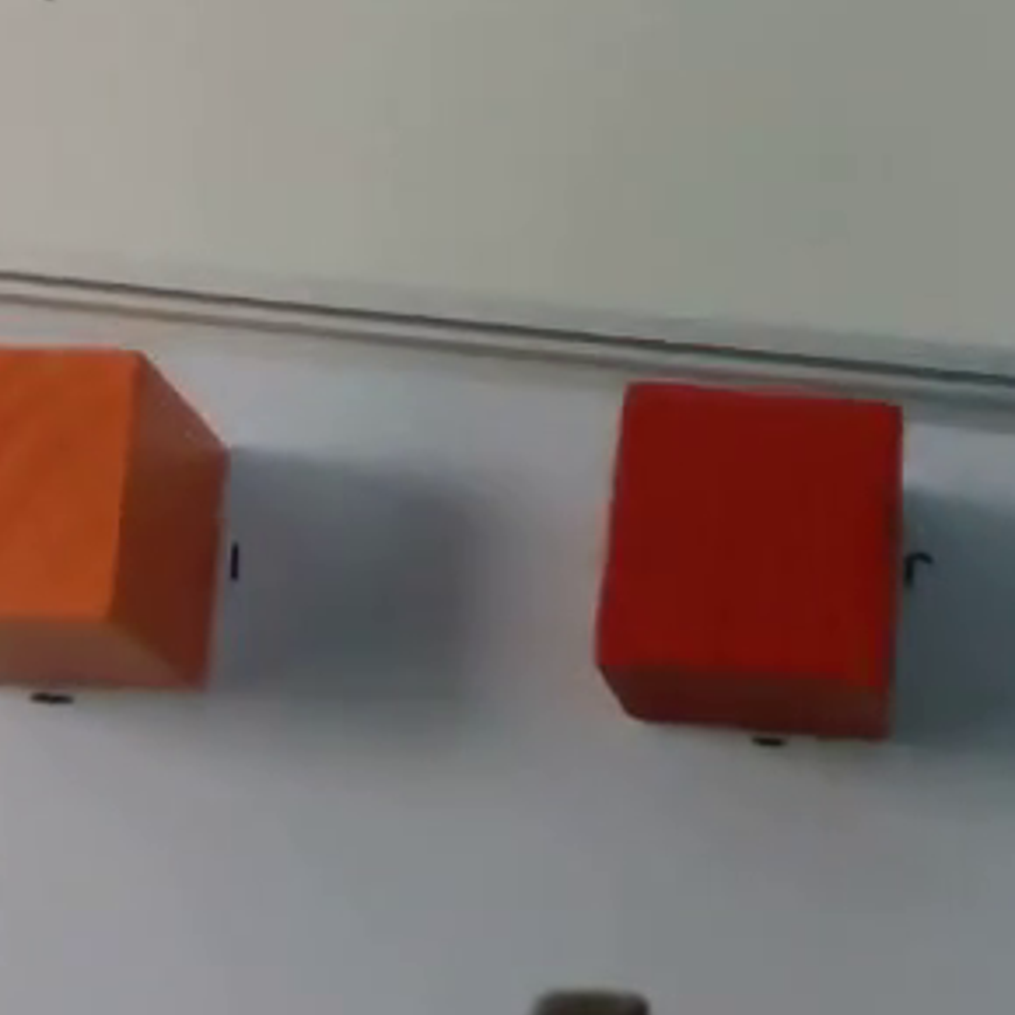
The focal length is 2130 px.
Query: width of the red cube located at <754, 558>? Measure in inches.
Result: 1.9 in
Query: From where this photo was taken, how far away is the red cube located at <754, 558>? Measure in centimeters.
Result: 34.8 cm
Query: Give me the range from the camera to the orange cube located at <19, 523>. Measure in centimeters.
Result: 36.4 cm
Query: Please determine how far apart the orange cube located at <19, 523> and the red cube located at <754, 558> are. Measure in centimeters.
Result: 12.6 cm
